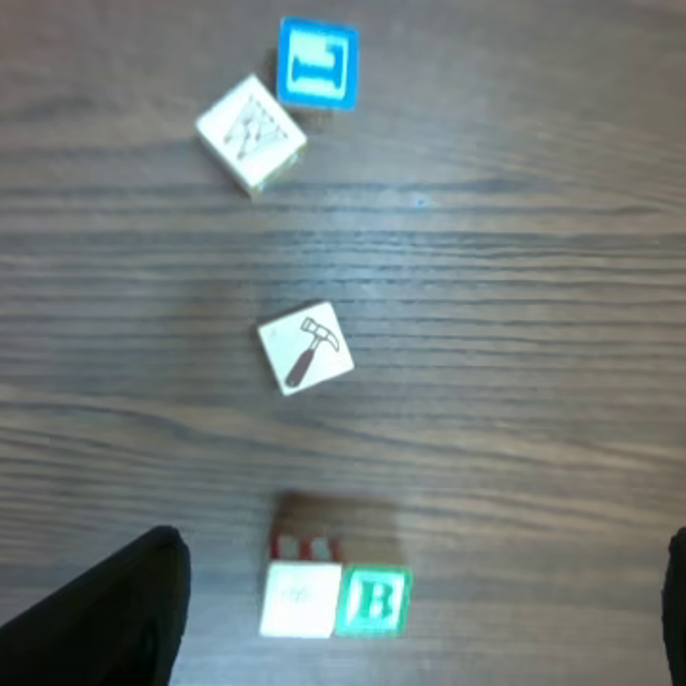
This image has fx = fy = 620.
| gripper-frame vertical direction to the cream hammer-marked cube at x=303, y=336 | down |
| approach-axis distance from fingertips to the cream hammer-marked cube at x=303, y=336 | 0.148 m |
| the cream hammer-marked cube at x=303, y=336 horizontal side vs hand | left |
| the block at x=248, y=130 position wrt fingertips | left: 0.063 m / up: 0.042 m / forward: 0.171 m |
